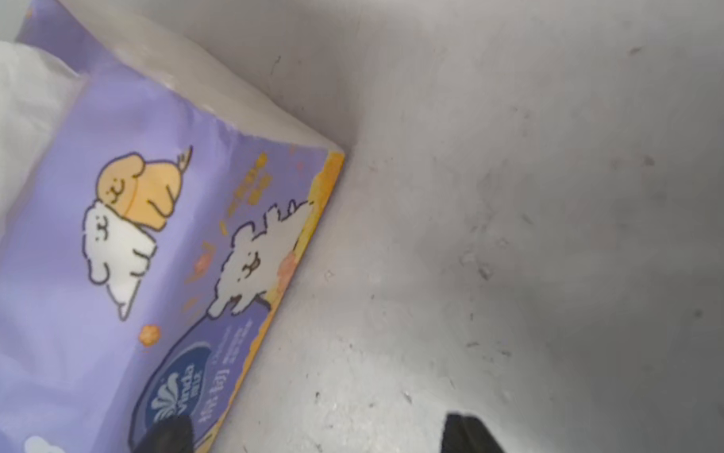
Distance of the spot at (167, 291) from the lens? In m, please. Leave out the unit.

0.121

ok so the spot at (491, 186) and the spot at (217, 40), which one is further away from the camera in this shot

spot at (217, 40)

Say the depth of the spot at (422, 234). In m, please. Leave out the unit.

0.151

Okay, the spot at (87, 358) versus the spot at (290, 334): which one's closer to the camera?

spot at (87, 358)

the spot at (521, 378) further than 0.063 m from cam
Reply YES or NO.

YES

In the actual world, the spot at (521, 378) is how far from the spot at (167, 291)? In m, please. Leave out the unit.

0.087

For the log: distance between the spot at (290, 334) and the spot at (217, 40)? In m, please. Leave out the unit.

0.102

